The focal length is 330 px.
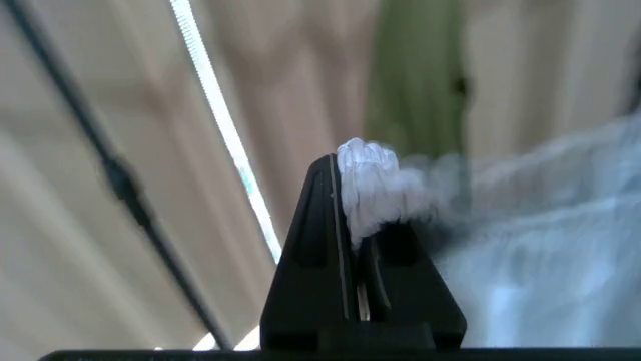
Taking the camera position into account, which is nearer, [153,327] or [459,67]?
[459,67]

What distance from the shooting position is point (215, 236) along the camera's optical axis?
825mm

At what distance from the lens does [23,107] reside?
58.2 centimetres

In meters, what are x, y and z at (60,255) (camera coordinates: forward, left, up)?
(0.771, 0.614, -0.180)

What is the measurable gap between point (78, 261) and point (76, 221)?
0.442ft

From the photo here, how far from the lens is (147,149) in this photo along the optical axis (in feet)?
2.189

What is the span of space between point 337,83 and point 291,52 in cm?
11.1

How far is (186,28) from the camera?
0.566 metres

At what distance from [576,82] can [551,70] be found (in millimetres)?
76

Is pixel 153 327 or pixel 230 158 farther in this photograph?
pixel 153 327

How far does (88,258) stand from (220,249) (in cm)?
30.9

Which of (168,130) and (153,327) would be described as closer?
(168,130)

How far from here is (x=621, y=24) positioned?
686mm

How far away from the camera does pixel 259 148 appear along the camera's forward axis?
718 mm

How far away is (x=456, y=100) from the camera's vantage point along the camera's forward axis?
70.9 centimetres

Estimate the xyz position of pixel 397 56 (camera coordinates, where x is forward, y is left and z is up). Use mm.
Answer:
(645, -156, 243)

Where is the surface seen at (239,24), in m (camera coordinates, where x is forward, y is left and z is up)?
(0.588, 0.141, 0.280)

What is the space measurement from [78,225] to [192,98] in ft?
1.316

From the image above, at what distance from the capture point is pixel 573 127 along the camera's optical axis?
31.22 inches

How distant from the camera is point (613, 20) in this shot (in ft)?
2.223

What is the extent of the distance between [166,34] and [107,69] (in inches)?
4.91
